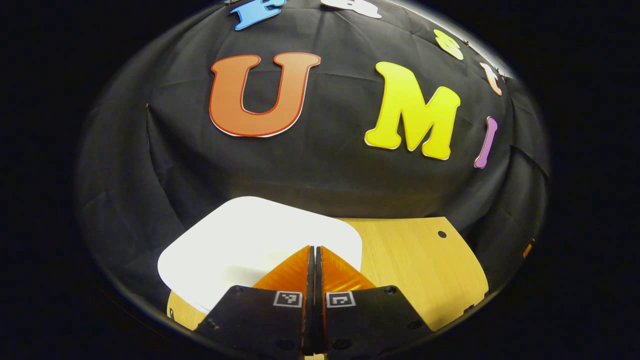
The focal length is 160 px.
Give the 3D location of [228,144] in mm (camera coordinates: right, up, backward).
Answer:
(-256, 124, -382)

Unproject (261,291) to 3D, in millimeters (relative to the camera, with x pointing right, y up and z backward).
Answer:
(-31, -65, -62)

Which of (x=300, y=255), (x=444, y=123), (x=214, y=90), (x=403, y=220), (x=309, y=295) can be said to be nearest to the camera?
(x=309, y=295)

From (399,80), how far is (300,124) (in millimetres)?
311

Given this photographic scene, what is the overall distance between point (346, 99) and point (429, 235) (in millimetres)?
644

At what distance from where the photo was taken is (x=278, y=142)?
0.394 metres

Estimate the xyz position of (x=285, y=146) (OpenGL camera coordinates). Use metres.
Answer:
(-0.089, 0.112, -0.402)

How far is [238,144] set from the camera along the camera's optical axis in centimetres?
38.5

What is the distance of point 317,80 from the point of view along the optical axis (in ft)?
1.048

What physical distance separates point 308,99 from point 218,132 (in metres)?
0.265

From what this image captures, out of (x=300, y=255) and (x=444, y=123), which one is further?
(x=444, y=123)

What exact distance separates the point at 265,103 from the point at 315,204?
377mm

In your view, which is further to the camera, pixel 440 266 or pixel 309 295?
pixel 440 266

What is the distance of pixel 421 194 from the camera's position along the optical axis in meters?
0.516

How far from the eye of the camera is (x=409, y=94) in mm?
323

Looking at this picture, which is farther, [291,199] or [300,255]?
[291,199]

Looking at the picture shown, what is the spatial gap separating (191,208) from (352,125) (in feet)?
2.119

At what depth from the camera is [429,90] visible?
312mm

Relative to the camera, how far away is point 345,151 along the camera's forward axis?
0.417 metres

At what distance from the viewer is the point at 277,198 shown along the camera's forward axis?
49.1 centimetres

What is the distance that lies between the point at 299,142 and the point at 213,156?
26.5 centimetres

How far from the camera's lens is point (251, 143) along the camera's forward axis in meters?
0.389

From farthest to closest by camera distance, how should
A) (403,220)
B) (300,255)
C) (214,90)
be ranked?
(403,220), (214,90), (300,255)
